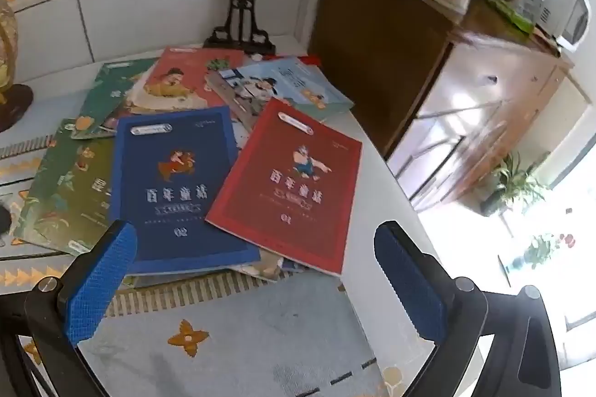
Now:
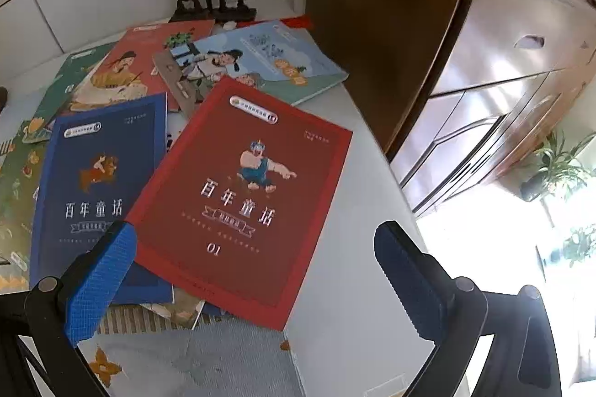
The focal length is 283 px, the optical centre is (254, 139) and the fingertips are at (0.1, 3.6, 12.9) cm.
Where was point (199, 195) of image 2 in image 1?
[270, 181]
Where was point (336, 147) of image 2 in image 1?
[353, 153]
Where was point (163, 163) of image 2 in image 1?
[240, 158]
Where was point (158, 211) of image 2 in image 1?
[242, 193]
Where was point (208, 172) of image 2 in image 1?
[273, 165]
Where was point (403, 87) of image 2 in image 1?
[393, 118]
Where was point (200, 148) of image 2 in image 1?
[265, 149]
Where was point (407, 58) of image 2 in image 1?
[397, 97]
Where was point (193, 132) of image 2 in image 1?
[258, 137]
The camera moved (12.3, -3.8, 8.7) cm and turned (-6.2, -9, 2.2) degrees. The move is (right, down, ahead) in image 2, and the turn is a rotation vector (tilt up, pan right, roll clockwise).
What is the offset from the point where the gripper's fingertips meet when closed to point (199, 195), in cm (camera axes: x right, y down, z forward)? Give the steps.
Match in image 1: (270, 181)
Lens distortion: small
Corrected for the turn = (270, 181) rotated by (6.2, 9, -2.2) degrees = (316, 149)
Disparity in x = 316 - 199 = 117 px
Pixels from centre = 316 - 254 = 62 px
Depth = (focal length * move right - pixels from centre * move ahead) / disparity = (283 * 12.3 - 62 * 8.7) / 117 = (3480.9 - 539.4) / 117 = 2941.5 / 117 = 25.1 cm
Right of the camera ~ -5.0 cm
Down from the camera ~ 5.1 cm
Offset = (right, down, depth) - fingertips = (-5.0, 5.1, 25.1) - (0.1, 3.6, 12.9) = (-5.1, 1.5, 12.2) cm
Between the fingers? no
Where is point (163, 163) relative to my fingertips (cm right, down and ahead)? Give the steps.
Match in image 1: (240, 158)
Lens distortion: small
Corrected for the turn = (240, 158) rotated by (6.2, 9, -2.2) degrees = (285, 127)
Disparity in x = 285 - 163 = 122 px
Pixels from centre = 285 - 254 = 31 px
Depth = (focal length * move right - pixels from centre * move ahead) / disparity = (283 * 12.3 - 31 * 8.7) / 122 = (3480.9 - 269.7) / 122 = 3211.2 / 122 = 26.3 cm
Right of the camera ~ -8.8 cm
Down from the camera ~ 2.3 cm
Offset = (right, down, depth) - fingertips = (-8.8, 2.3, 26.3) - (0.1, 3.6, 12.9) = (-8.9, -1.3, 13.4) cm
Between the fingers? no
